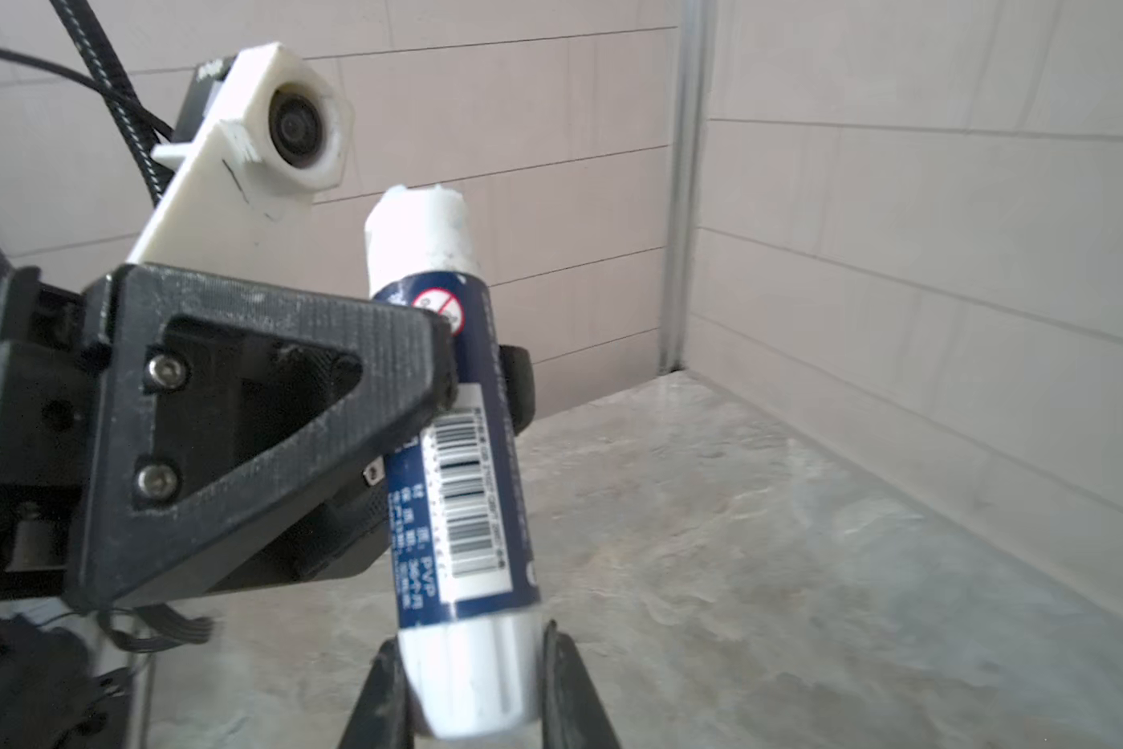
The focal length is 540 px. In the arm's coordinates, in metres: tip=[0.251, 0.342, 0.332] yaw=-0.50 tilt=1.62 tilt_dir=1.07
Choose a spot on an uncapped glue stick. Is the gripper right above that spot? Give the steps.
Uncapped glue stick: at (457, 494)
Going straight down, the gripper lands at: (476, 672)
Gap right in the picture ≈ -0.002 m
Gap up in the picture ≈ 0.008 m
Picture right, in the arm's axes = (cos(yaw), sin(yaw)) = (cos(-0.50), sin(-0.50)) = (0.878, -0.479)
Picture up, in the arm's axes = (-sin(yaw), cos(yaw)) = (0.479, 0.878)
Move = gap right · picture right + gap up · picture up = -0.002 · (0.878, -0.479) + 0.008 · (0.479, 0.878) = (0.002, 0.008) m
Goal = tip + move = (0.251, 0.342) + (0.002, 0.008) = (0.253, 0.350) m
Distance to move = √(0.002² + 0.008²) = 0.008 m
Lined up (within 0.02 m)? 0.008 < 0.02, so yes
